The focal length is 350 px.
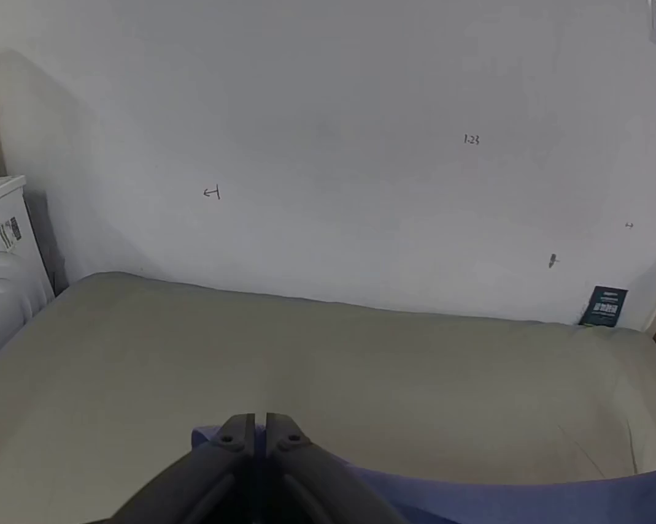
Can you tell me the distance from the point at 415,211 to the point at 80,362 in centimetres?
86.4

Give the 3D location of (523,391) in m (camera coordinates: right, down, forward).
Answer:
(0.450, 0.281, 0.681)

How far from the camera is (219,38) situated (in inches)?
26.58

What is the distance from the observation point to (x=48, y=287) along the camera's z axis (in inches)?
34.78

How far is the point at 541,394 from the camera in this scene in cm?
67.6

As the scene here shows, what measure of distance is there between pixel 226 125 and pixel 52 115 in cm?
57.1

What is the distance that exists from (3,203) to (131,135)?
0.42 m

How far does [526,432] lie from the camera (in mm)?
582

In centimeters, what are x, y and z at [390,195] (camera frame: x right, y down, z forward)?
(15.6, -16.2, 84.3)

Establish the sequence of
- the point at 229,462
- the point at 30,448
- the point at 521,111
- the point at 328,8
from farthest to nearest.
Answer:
the point at 521,111 > the point at 328,8 > the point at 30,448 > the point at 229,462

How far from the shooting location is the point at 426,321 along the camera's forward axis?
34.68 inches

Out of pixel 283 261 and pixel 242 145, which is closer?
pixel 242 145

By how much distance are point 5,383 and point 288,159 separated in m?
0.84

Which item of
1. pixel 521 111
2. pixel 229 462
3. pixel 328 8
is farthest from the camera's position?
pixel 521 111

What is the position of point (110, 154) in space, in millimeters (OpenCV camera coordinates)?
(-595, -312, 812)

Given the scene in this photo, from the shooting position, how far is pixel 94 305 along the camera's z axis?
0.76 meters

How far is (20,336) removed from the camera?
1.995ft

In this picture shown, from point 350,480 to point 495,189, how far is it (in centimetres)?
88.4

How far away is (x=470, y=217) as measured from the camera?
0.85 metres

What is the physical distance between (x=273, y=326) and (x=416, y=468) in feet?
1.48

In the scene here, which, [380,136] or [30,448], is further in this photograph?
[380,136]

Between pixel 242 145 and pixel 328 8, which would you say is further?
pixel 242 145

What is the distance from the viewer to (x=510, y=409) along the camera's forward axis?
2.093 ft
